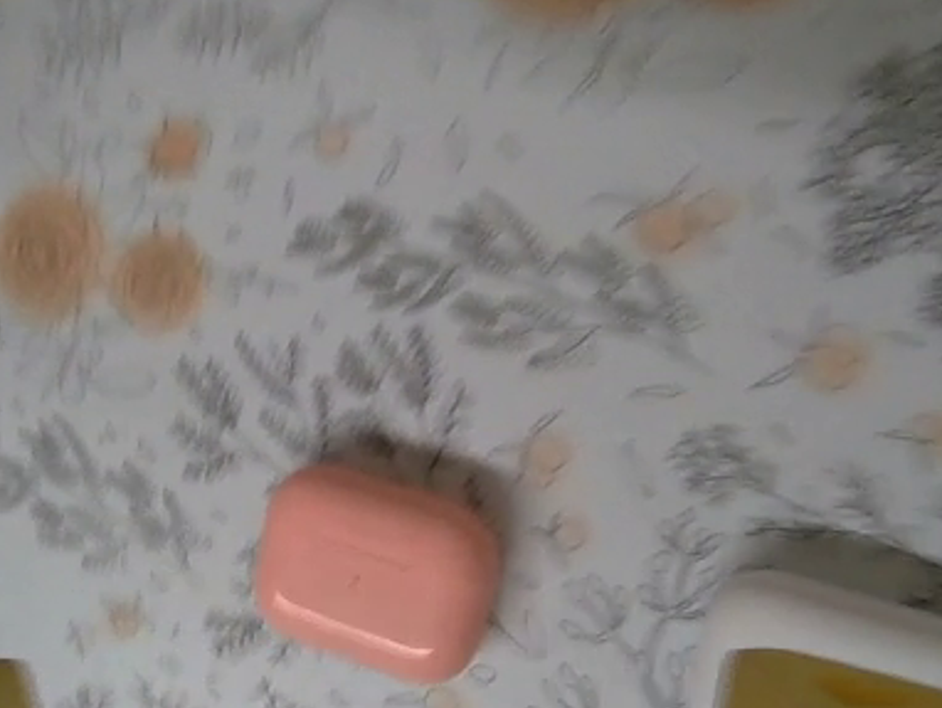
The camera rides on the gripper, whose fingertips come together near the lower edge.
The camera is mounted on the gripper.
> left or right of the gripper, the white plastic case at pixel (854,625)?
right
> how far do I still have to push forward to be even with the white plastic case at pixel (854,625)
8.0cm
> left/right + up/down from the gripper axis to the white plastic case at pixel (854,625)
right by 9.8cm; down by 6.4cm
